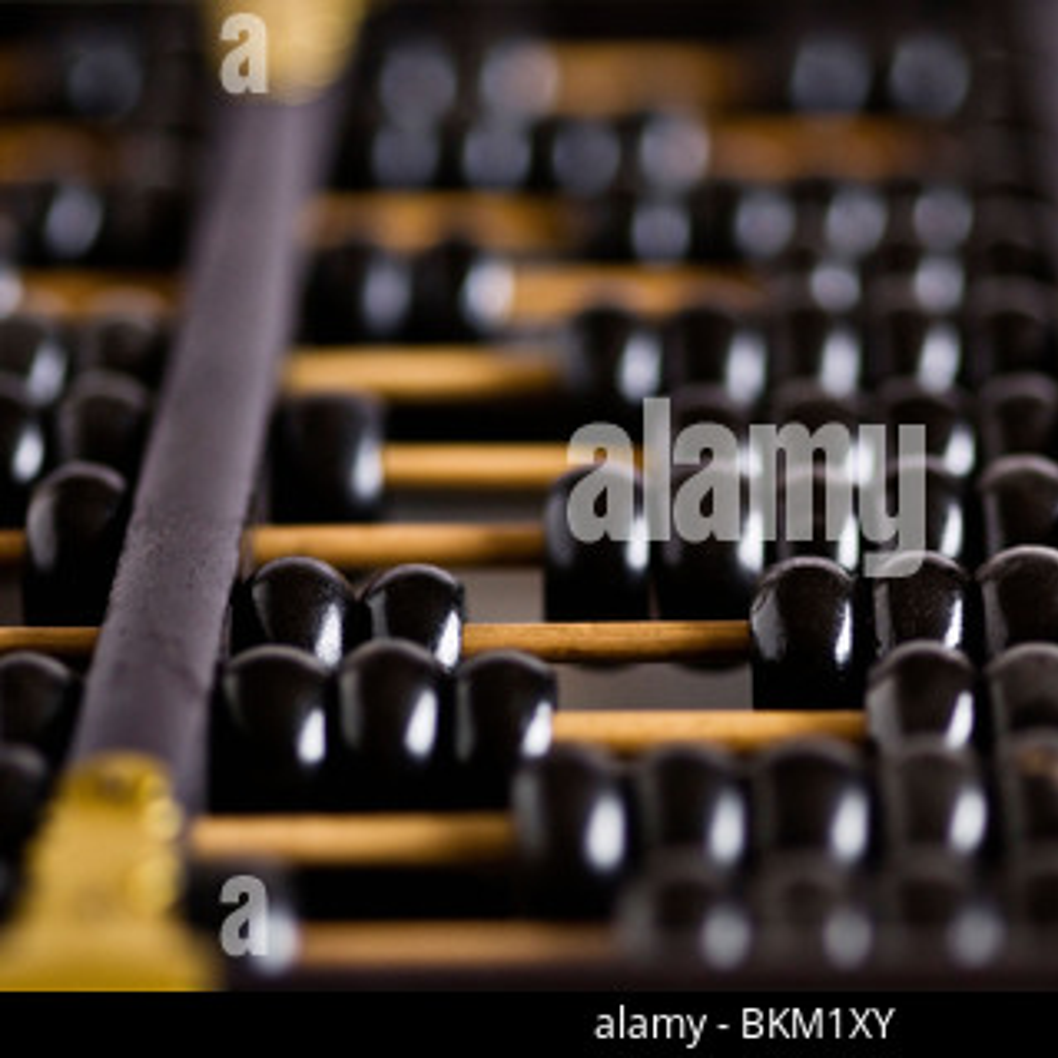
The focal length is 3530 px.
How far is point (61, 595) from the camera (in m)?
0.302
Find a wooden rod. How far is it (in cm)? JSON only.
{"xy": [402, 545], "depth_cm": 31.4}
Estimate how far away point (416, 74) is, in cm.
38.6
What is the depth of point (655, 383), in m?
0.331
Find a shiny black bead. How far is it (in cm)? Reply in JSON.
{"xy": [572, 834], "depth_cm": 27.1}
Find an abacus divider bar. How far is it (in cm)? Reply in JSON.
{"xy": [207, 442], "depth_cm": 31.1}
